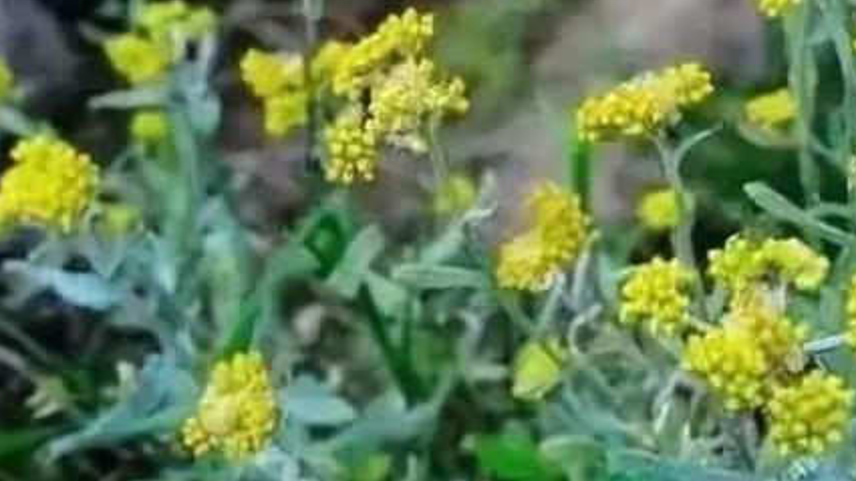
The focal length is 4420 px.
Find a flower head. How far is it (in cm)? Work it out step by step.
Pixel: (643, 103)
Endpoints: (577, 129), (711, 77)
Apparent size = sqrt((711 - 577)^2 + (129 - 77)^2) = 144 px
Physical size: about 2.9 cm
Depth = focal length * physical size / apparent size = 4420 * 2.9 / 144 = 89.0 cm
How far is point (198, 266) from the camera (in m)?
1.103
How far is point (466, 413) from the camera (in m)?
1.126
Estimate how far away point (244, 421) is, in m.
0.903
